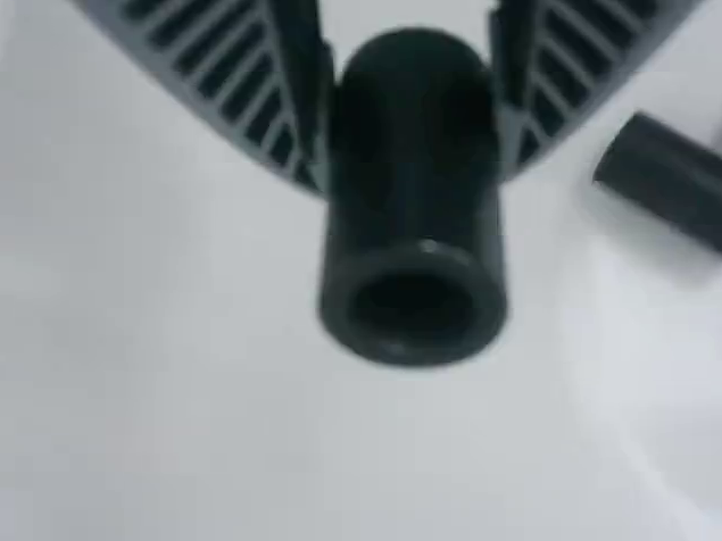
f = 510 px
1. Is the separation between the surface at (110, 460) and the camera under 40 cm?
yep
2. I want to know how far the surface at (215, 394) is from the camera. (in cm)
24.6
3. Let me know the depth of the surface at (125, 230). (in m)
0.247
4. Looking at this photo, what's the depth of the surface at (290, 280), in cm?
25.2
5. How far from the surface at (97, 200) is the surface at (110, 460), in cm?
12.2
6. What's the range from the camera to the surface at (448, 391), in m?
0.253
